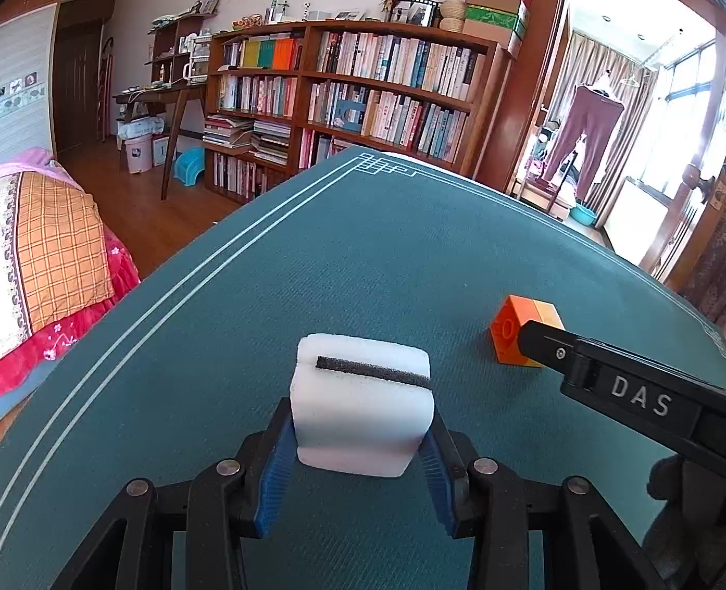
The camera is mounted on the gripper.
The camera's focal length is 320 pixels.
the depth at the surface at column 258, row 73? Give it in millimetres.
1337 millimetres

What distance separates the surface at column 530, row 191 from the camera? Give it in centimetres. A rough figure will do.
275 centimetres

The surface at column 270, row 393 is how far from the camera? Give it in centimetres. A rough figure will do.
15 centimetres

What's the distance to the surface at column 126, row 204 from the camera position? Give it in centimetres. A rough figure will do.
170 centimetres

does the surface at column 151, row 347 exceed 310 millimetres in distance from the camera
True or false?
false

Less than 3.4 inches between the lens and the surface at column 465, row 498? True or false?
true

